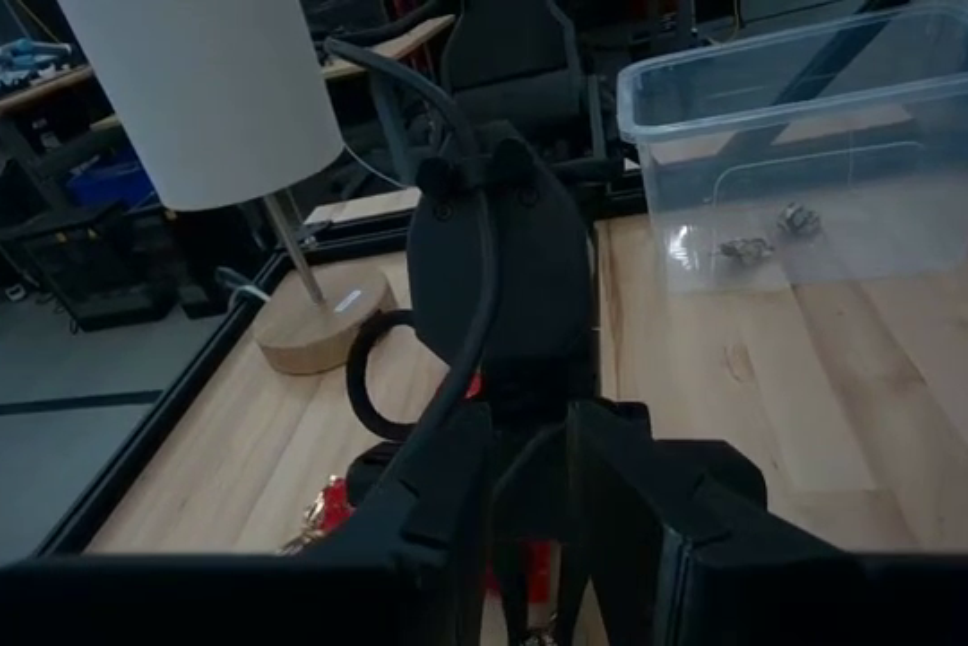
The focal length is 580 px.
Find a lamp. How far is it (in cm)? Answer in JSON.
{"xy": [207, 69], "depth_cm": 38.8}
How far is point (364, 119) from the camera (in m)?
2.947
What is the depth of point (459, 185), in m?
0.182
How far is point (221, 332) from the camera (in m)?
0.606
